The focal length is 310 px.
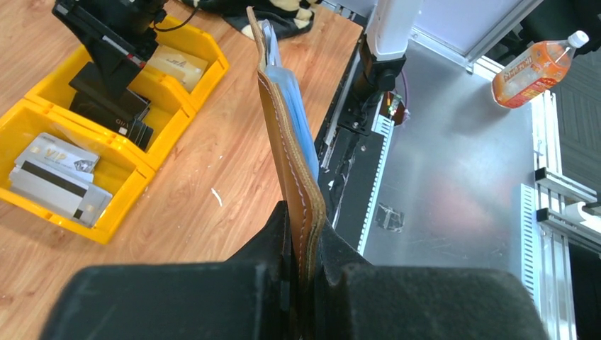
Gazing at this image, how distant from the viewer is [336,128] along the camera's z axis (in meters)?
0.616

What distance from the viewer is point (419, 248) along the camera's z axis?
0.561 meters

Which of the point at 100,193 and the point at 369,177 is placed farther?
the point at 369,177

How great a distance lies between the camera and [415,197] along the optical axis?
0.603 m

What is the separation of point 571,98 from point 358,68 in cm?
268.7

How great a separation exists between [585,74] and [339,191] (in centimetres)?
329.1

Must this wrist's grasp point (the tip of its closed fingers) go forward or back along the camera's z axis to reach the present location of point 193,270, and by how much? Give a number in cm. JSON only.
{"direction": "back", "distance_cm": 11.5}

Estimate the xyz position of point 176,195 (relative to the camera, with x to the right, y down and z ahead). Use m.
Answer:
(-0.203, 0.035, 0.477)

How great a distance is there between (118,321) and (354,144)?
595 mm

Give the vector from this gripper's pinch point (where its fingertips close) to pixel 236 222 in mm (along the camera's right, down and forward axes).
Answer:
(-110, 59, 338)

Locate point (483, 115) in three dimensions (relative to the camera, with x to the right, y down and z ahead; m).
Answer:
(0.444, -0.143, 0.758)

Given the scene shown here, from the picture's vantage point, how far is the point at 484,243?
1.993ft

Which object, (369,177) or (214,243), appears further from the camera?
(369,177)

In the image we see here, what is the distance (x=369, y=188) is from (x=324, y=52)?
0.328 meters

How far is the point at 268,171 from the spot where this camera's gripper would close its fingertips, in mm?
393

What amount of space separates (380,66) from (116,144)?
0.427 m

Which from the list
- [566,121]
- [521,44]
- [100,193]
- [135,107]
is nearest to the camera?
[100,193]

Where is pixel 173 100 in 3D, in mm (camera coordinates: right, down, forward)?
(-209, -114, 482)

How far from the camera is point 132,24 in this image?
13.95 inches

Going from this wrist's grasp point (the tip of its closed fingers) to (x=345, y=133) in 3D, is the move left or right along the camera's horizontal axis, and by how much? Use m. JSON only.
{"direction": "right", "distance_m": 0.080}

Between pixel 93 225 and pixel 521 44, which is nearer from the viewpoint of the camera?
pixel 93 225

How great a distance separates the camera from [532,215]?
0.675m

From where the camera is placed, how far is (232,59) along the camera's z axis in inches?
23.90

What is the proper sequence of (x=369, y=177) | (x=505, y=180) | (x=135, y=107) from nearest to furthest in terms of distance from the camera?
(x=135, y=107) < (x=369, y=177) < (x=505, y=180)

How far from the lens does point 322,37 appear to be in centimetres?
70.1

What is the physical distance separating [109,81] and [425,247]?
1.879 ft

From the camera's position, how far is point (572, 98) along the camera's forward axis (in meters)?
2.437
